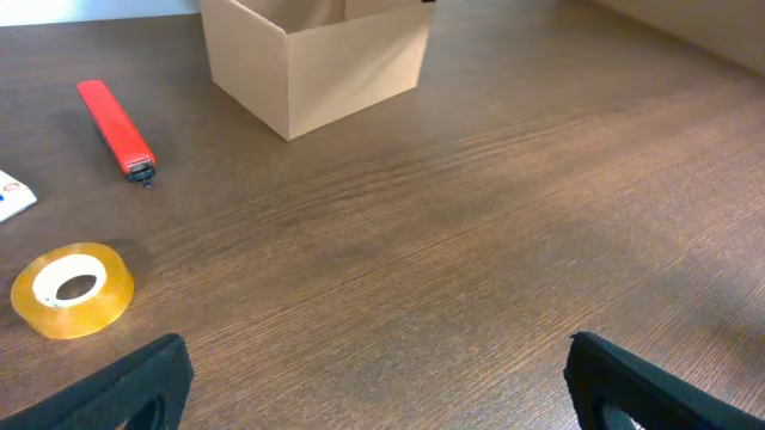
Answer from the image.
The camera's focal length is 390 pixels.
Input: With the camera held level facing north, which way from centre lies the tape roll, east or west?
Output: West.
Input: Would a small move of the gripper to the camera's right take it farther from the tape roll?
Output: Yes.
